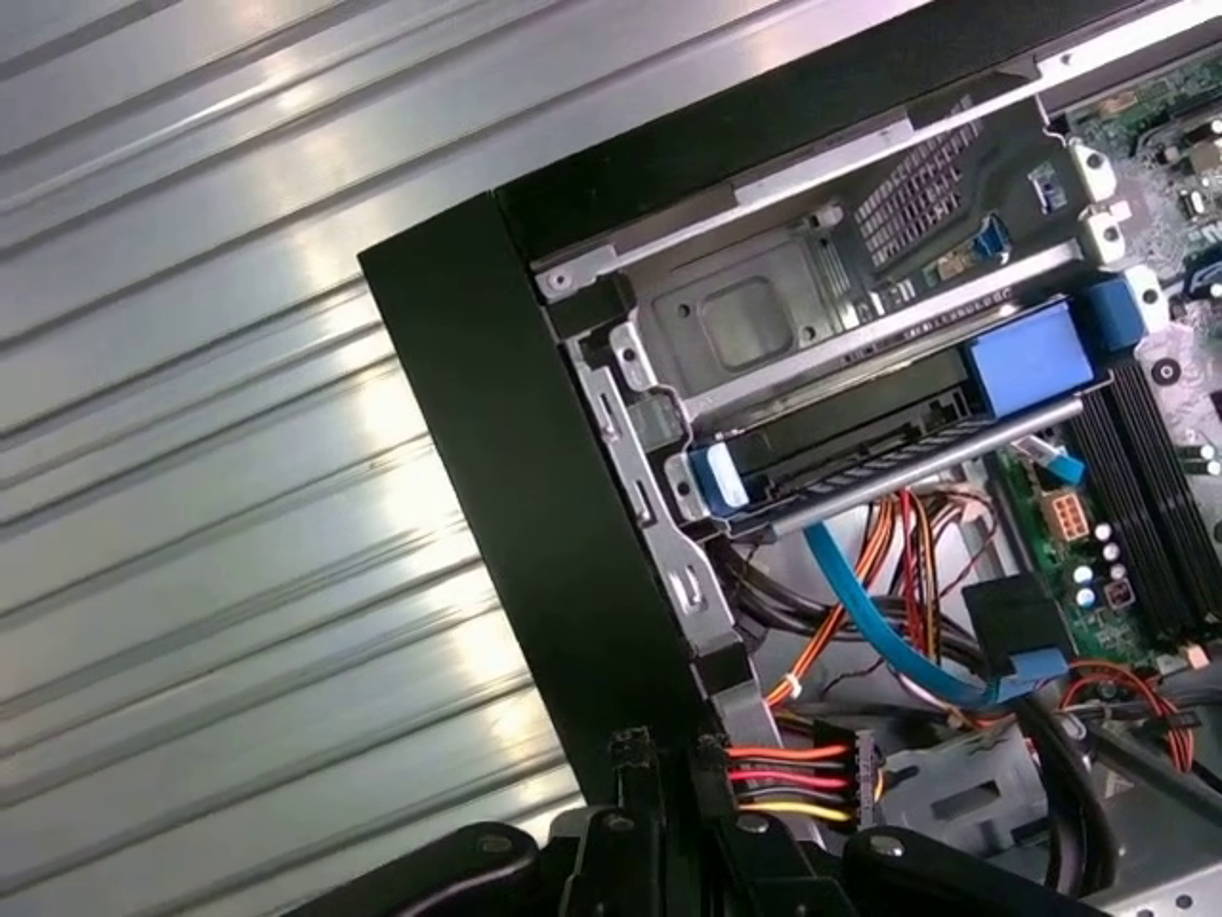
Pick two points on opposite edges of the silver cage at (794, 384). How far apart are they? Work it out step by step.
Real span ≈ 13.9 cm
Opposite edges: (613, 464), (1124, 241)
Apparent span = sqrt((1124 - 613)^2 + (464 - 241)^2) = 558 px
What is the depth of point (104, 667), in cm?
36.3
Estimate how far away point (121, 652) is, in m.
0.363
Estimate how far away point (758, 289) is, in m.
0.346
